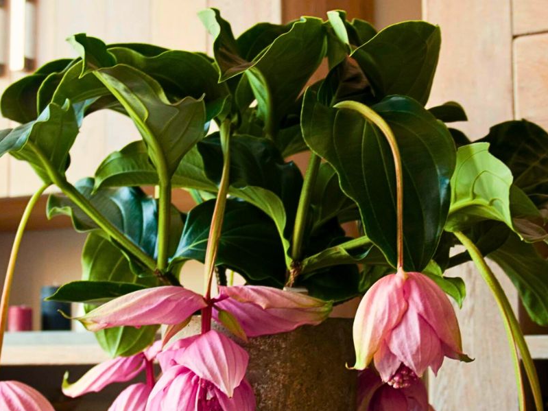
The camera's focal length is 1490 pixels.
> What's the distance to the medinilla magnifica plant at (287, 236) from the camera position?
Roughly 5.6 feet
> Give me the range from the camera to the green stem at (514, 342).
Roughly 5.2 feet
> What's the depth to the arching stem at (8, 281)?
Roughly 5.5 feet
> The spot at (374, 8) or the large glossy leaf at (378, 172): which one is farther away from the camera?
The spot at (374, 8)
